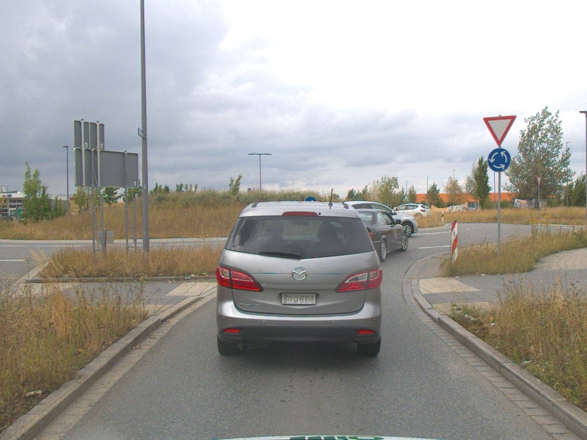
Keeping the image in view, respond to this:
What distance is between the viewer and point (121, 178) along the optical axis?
614 inches

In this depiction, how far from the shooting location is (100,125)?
1499 centimetres

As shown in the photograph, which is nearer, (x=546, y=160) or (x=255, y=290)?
(x=255, y=290)

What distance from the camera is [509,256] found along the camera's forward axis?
1313 cm

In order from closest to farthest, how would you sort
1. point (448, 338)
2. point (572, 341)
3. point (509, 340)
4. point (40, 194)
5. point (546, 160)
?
point (572, 341), point (509, 340), point (448, 338), point (546, 160), point (40, 194)

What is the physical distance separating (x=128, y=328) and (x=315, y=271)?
2.44 m

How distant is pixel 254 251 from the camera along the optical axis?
5714 millimetres

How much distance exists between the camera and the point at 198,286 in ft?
38.6

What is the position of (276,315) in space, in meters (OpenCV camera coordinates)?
(-0.16, 0.86, 5.63)

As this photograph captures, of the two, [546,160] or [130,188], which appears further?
[546,160]

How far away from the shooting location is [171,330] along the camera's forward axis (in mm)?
7657

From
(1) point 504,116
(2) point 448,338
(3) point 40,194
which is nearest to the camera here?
(2) point 448,338

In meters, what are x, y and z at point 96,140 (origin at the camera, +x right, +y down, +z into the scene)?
(-4.95, -1.91, 14.96)

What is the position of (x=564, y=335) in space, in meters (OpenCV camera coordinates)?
(2.59, 1.05, 5.63)

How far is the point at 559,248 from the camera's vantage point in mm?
17055

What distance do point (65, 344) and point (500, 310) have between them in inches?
210

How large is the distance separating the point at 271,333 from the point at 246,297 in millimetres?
402

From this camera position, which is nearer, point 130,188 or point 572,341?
point 572,341

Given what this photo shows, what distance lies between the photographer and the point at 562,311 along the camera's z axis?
671cm

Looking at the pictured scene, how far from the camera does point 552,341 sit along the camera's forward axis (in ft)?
18.2

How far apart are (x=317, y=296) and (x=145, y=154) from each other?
962 cm

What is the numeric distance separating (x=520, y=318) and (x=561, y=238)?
1337cm

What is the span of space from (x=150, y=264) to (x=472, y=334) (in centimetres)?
807
